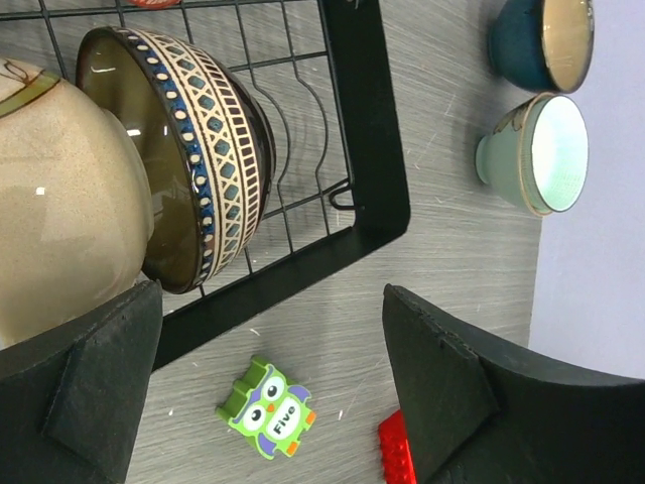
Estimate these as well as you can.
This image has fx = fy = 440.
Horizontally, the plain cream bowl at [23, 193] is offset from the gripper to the left.
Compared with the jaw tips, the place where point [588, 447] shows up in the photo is lower.
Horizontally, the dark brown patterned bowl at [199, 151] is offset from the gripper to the left.
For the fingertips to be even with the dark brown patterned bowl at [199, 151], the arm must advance 3.3 centimetres.
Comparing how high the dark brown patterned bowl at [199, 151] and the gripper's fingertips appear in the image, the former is higher.
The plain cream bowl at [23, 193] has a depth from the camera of 11.4 centimetres.
